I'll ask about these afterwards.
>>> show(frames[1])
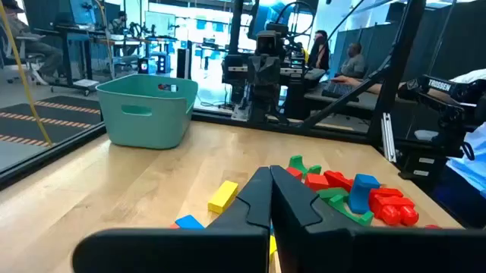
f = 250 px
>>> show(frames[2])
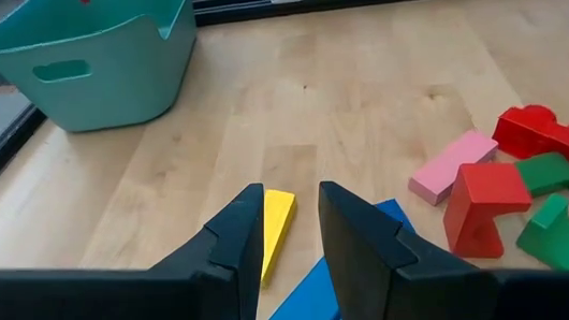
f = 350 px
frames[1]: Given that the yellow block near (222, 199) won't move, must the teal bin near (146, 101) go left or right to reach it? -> Right
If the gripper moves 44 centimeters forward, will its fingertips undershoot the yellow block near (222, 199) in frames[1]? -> No
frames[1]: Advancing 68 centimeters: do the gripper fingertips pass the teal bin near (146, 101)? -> Yes
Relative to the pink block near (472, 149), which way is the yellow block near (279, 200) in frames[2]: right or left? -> Left
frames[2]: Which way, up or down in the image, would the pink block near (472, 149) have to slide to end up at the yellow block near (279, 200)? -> Down
